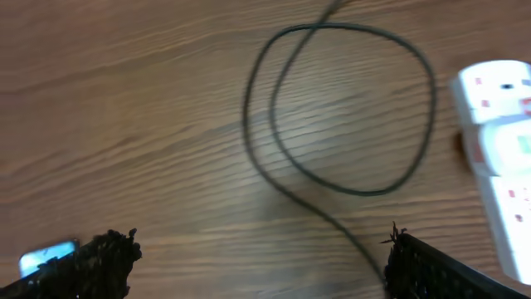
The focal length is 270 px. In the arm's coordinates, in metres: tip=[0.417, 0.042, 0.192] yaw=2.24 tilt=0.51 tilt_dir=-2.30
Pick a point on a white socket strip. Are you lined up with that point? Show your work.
White socket strip: pixel (491, 85)
Where the gripper would land: (281, 193)
Error right in the image ≈ 0.197 m
Error up in the image ≈ 0.106 m
Image right, in the arm's axes = (cos(yaw), sin(yaw)) = (cos(2.24), sin(2.24)) = (-0.620, 0.784)
Image up, in the arm's axes = (-sin(yaw), cos(yaw)) = (-0.784, -0.620)
Move = error right × image right + error up × image up = 0.197 × (-0.620, 0.784) + 0.106 × (-0.784, -0.620) = (-0.205, 0.089) m
Goal = tip + move = (0.417, 0.042) + (-0.205, 0.089) = (0.212, 0.131) m
Distance to move = √((-0.205)² + 0.089²) = 0.223 m
Lined up (within 0.02 m)? 0.223 ≥ 0.02, so no
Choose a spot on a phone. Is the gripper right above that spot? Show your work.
Phone: pixel (36, 257)
Where the gripper would land: (281, 193)
Error right in the image ≈ -0.287 m
Error up in the image ≈ -0.080 m
Image right, in the arm's axes = (cos(yaw), sin(yaw)) = (cos(2.24), sin(2.24)) = (-0.620, 0.784)
Image up, in the arm's axes = (-sin(yaw), cos(yaw)) = (-0.784, -0.620)
Move = error right × image right + error up × image up = -0.287 × (-0.620, 0.784) + (-0.080) × (-0.784, -0.620) = (0.241, -0.175) m
Goal = tip + move = (0.417, 0.042) + (0.241, -0.175) = (0.658, -0.133) m
Distance to move = √(0.241² + (-0.175)²) = 0.298 m
Lined up (within 0.02 m)? 0.298 ≥ 0.02, so no
